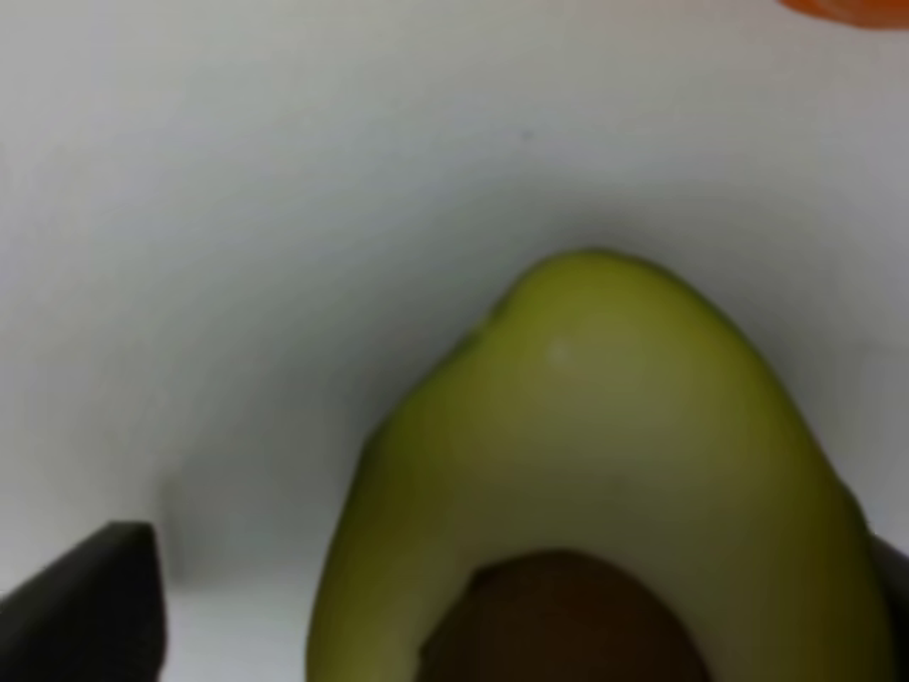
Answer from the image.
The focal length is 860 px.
<question>lateral offset of the avocado seen at (x=597, y=428) from the end effector's fingertips.</question>
<answer>right 1.0 cm</answer>
<question>vertical distance from gripper axis to the avocado seen at (x=597, y=428) (tool frame)?</question>
<answer>up 3.1 cm</answer>
